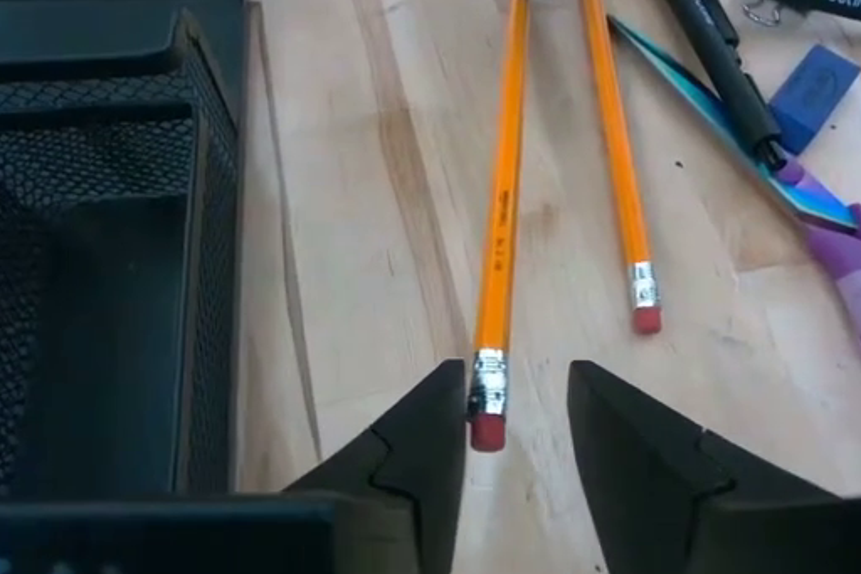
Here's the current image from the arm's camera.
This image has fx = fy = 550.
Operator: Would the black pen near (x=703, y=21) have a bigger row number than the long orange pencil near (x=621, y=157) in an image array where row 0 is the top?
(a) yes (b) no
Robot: (b) no
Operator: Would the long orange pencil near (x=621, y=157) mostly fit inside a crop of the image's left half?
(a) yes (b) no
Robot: (b) no
